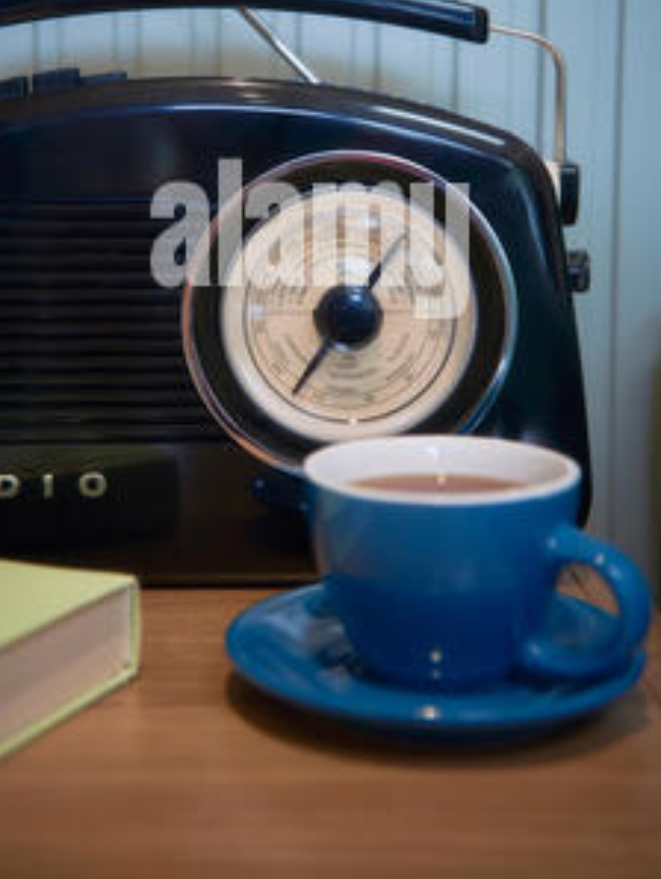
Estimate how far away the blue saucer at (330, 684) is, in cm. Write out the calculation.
Opposite edges: (226, 655), (642, 671)
Real span ≈ 16.4 cm
Apparent span = √((642 − 226)² + (671 − 655)²) = 416 px
Focal length ≈ 1130 px
Distance from the camera = focal length × real span / apparent span = 1130 × 16.4 / 416 = 44.5 cm
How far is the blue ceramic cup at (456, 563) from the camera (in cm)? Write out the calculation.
Opposite edges: (318, 571), (640, 571)
Real span ≈ 12.6 cm
Apparent span = 640 − 318 = 322 px
Distance from the camera = focal length × real span / apparent span = 1130 × 12.6 / 322 = 44.2 cm
